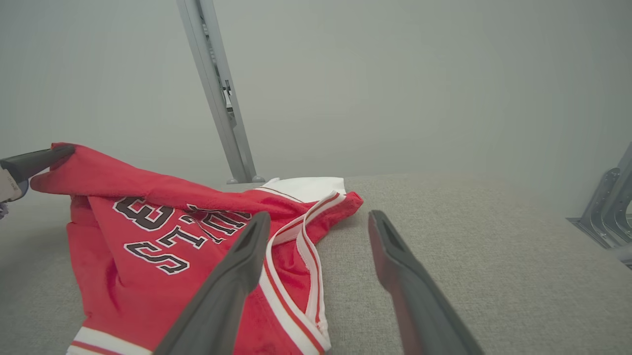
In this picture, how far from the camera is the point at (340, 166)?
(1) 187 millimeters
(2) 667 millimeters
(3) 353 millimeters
2
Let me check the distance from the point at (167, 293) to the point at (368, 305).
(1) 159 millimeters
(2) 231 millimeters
1
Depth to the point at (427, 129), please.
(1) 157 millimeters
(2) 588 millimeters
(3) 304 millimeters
2
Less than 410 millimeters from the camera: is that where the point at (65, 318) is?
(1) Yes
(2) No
1
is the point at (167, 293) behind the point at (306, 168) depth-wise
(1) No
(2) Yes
1
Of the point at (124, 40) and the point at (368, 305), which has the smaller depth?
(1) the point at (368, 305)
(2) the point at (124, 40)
1
